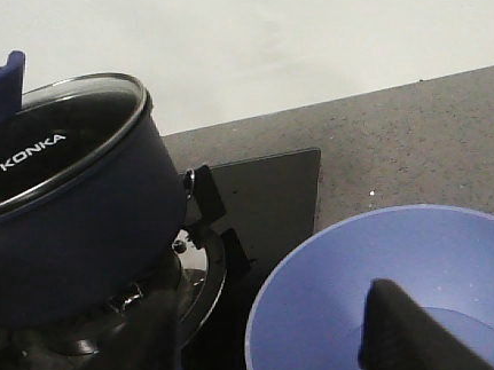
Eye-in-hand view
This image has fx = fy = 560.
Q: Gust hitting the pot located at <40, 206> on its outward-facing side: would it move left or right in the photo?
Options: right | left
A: right
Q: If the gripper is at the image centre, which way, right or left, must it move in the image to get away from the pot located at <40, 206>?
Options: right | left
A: right
